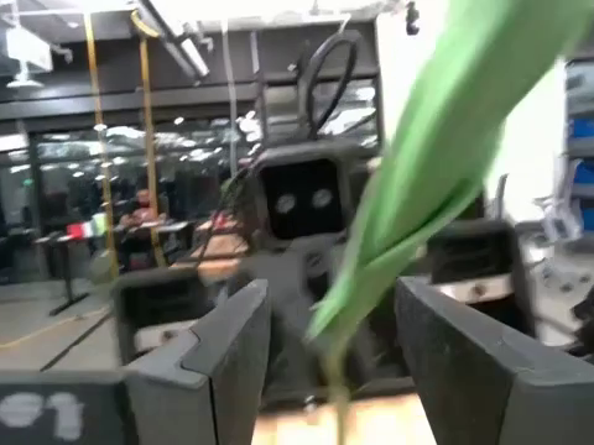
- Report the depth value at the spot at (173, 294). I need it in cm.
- 17.9 cm
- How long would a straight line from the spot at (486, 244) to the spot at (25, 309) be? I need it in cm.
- 502.9 cm
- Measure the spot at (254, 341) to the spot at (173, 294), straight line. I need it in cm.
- 10.8 cm
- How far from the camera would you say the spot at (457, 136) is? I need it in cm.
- 5.6 cm
